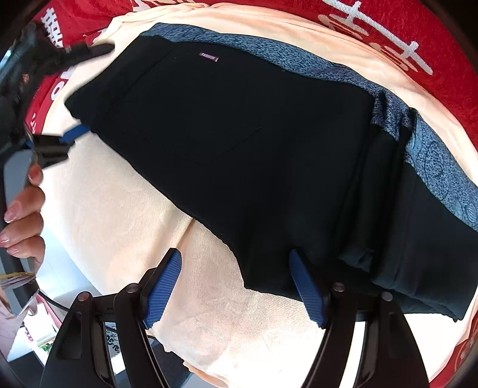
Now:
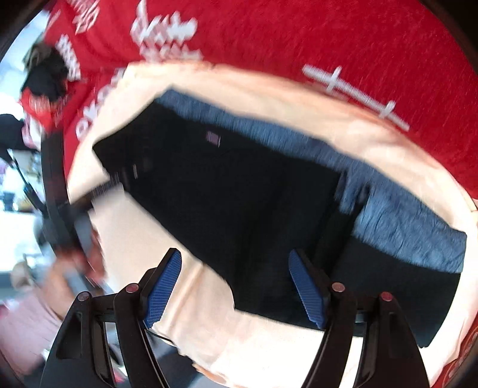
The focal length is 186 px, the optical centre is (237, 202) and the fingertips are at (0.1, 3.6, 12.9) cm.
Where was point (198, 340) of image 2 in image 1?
[188, 335]
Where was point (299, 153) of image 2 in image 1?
[321, 74]
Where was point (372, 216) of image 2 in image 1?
[421, 146]
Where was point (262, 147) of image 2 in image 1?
[273, 66]
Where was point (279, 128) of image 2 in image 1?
[292, 49]
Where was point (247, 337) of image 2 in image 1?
[260, 332]
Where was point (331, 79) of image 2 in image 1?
[351, 10]
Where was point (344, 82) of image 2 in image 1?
[365, 15]
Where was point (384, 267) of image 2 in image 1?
[430, 215]
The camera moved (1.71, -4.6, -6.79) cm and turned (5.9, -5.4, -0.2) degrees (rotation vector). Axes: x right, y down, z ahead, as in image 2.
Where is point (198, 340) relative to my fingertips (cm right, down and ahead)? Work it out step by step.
Match in image 1: (188, 335)
Lens distortion: too large to triangulate
Depth by eye ≈ 21.4 cm
Right of the camera ≈ -5.7 cm
Down from the camera ≈ 20.4 cm
From the fingertips = (right, down, depth) - fingertips = (-5.7, 20.4, 21.4) - (0.1, 3.6, 12.9) = (-5.8, 16.8, 8.5) cm
Would closing now pinch that exact spot? no
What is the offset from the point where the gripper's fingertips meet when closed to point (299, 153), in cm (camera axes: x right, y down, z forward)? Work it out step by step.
Match in image 1: (321, 74)
Lens distortion: too large to triangulate
Depth by eye ≈ 19.2 cm
Right of the camera ≈ 6.9 cm
Down from the camera ≈ -5.4 cm
From the fingertips = (right, down, depth) - fingertips = (6.9, -5.4, 19.2) - (0.1, 3.6, 12.9) = (6.8, -9.0, 6.3) cm
Would closing now pinch that exact spot? no
